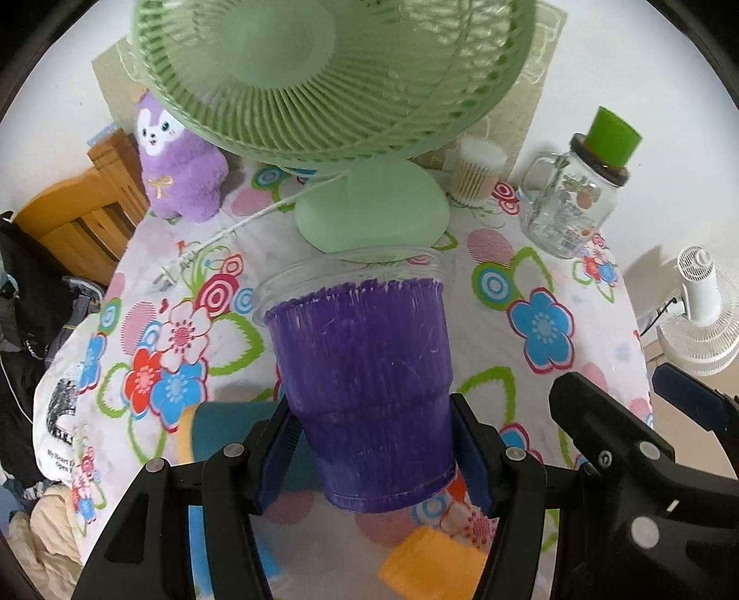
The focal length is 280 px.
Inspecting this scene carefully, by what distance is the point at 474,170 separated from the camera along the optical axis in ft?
0.884

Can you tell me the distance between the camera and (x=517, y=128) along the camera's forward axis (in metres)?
0.273

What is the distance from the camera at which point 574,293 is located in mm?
271

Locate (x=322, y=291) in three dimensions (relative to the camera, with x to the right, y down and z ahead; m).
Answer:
(-0.014, -0.008, 0.079)

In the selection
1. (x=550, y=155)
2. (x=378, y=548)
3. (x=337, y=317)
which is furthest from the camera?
(x=550, y=155)

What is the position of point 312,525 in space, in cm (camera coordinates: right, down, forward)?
(-4.7, 16.0, 17.8)

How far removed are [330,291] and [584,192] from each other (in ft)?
0.933

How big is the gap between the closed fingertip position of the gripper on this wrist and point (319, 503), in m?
0.128

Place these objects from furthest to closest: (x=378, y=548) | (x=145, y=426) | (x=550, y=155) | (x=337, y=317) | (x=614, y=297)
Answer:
(x=614, y=297)
(x=550, y=155)
(x=145, y=426)
(x=378, y=548)
(x=337, y=317)

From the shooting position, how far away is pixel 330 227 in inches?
10.92

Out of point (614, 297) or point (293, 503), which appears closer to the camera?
point (293, 503)

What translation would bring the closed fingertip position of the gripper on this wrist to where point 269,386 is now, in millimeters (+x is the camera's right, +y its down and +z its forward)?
(-87, 20, 95)

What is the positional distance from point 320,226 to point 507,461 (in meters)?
0.270

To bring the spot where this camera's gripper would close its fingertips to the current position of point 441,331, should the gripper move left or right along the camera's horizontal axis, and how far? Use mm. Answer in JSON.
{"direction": "right", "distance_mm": 23}

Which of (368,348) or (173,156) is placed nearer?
(368,348)

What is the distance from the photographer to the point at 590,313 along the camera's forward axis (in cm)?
26.0

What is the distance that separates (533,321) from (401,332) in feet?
0.764

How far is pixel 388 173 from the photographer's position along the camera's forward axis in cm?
30.3

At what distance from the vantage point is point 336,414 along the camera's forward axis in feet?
0.263

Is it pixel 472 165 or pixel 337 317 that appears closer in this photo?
pixel 337 317

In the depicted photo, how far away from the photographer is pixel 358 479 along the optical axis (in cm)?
8.1

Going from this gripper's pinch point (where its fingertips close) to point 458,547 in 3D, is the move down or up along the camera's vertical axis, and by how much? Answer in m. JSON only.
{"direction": "down", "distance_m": 0.118}

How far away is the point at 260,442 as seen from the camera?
8.1 cm

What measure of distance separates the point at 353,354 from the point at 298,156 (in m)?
0.142

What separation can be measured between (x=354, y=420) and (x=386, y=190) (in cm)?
27.3

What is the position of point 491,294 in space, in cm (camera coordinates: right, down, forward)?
(12.0, -2.8, 26.6)

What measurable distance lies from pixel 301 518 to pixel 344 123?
26.6 centimetres
